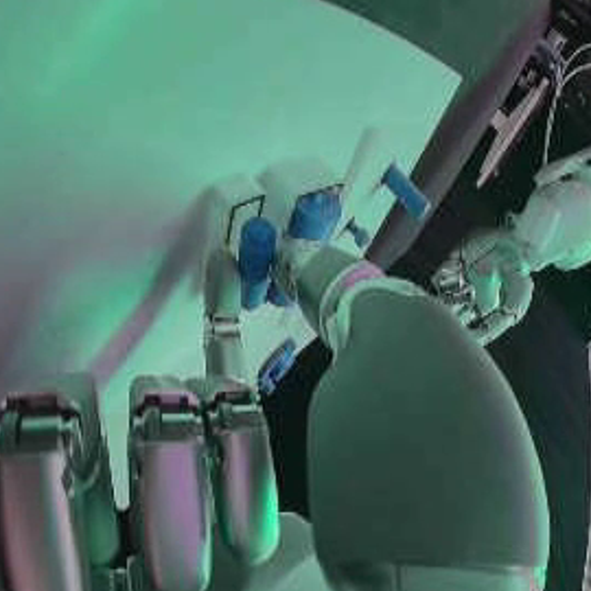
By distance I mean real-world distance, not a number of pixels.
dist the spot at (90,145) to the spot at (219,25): 5.0 cm
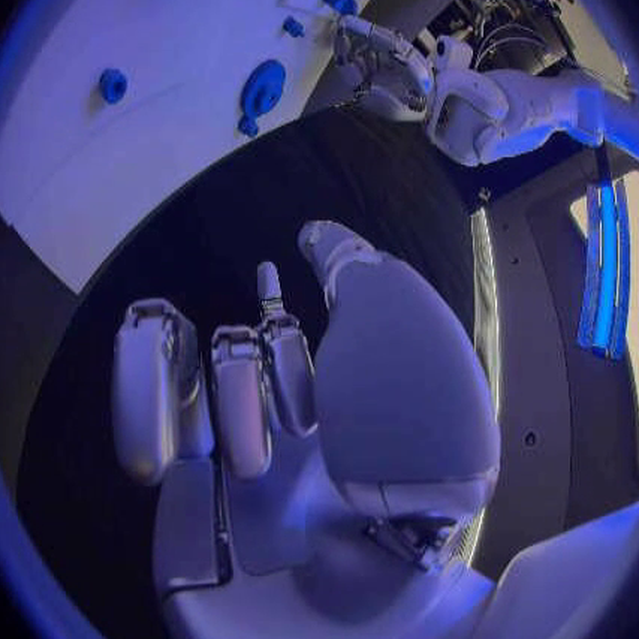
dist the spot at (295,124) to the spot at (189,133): 23.2 cm
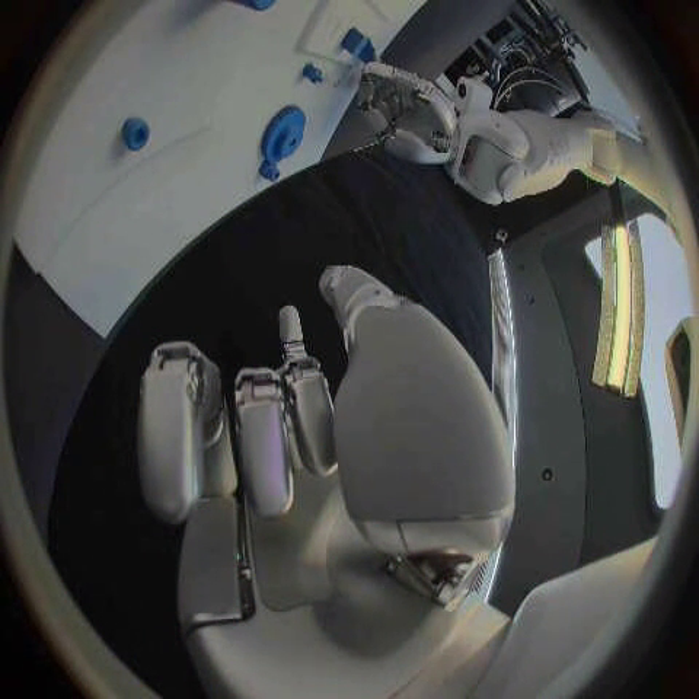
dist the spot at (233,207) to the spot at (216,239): 4.0 cm
